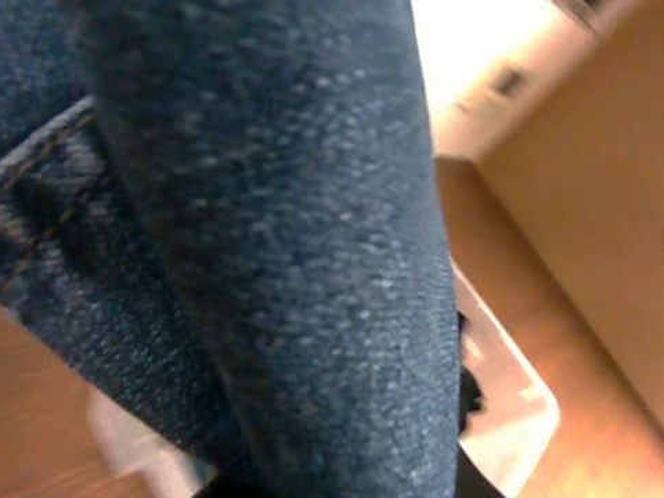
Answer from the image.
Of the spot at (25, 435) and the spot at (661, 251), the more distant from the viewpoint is the spot at (661, 251).
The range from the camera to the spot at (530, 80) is 89.8 cm.
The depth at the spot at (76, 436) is 35.5 cm.
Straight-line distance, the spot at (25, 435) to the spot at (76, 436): 3.3 cm.
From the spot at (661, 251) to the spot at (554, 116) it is 36.8 cm.
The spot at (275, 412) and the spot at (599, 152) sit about 107.0 cm from each other.
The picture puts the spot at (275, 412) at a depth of 6.0 cm.
